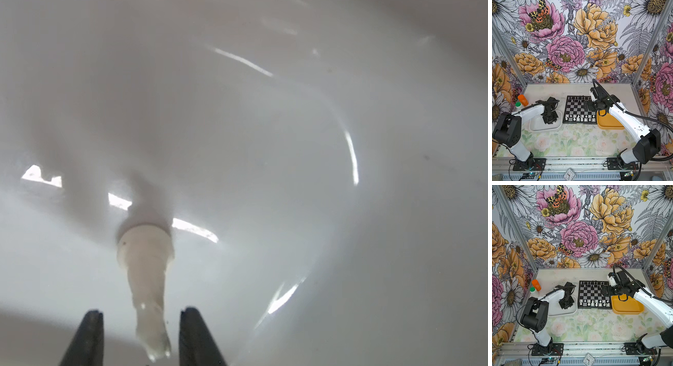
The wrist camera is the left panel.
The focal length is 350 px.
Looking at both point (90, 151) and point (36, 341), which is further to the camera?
point (36, 341)

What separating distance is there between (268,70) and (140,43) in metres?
0.03

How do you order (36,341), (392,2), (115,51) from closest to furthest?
(115,51) → (392,2) → (36,341)

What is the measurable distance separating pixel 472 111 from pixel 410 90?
0.073 ft

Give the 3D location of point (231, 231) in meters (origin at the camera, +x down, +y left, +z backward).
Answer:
(0.014, 0.005, -0.118)

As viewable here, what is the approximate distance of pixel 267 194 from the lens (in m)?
0.11

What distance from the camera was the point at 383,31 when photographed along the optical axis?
10.3 cm

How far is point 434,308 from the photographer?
0.350 ft

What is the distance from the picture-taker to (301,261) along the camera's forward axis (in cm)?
13.2

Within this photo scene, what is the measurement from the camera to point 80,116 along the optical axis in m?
0.08

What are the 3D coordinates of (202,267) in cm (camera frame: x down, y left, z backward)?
(2.6, 1.5, -12.3)

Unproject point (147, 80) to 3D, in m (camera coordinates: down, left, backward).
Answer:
(-0.025, 0.025, -0.085)

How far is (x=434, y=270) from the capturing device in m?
0.11

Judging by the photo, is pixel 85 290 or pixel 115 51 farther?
pixel 85 290

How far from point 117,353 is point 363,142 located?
112 millimetres

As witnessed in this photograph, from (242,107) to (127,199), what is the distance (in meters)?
0.04

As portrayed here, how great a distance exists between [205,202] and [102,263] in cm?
3.9

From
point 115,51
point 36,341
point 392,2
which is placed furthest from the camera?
point 36,341

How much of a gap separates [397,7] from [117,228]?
0.317ft

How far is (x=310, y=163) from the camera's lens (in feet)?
0.37

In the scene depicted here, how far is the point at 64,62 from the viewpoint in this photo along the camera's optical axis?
7.6cm

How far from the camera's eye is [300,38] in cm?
9.6
